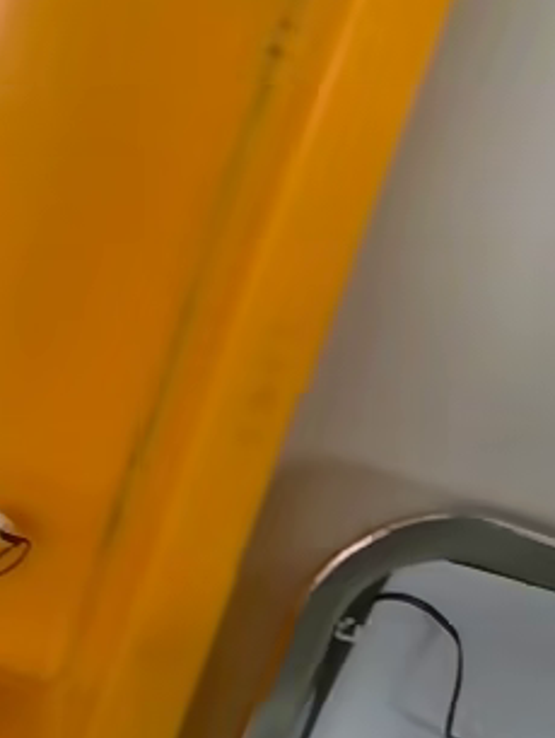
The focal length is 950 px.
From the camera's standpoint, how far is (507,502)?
0.834ft

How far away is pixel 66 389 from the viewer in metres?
0.233

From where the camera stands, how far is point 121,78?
21.8cm

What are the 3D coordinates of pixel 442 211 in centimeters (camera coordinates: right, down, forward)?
(4.0, -3.9, 23.4)

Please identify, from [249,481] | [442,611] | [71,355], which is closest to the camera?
[249,481]

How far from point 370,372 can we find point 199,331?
5.2 centimetres

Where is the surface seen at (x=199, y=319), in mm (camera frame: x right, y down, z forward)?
(-18, -11, 218)

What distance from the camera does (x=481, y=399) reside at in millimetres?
247

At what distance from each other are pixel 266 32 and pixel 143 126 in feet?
0.117

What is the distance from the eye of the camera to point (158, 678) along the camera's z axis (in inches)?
7.13

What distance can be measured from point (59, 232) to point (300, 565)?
10.7 cm

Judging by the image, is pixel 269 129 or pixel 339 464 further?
pixel 339 464

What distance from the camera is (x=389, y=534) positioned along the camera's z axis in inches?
8.71

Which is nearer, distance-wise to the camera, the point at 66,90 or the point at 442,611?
the point at 66,90

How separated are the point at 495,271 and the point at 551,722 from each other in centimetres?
13.0

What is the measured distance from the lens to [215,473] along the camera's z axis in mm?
172

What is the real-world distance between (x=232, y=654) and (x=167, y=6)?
0.546 feet

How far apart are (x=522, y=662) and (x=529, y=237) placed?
11.6 centimetres

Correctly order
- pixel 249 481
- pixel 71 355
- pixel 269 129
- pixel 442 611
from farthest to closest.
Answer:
pixel 442 611, pixel 71 355, pixel 269 129, pixel 249 481

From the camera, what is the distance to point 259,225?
0.563 feet

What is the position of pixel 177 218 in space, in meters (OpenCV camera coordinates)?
(-0.024, -0.036, 0.226)

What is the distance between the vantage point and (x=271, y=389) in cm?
17.0

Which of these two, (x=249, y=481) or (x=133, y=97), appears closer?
(x=249, y=481)
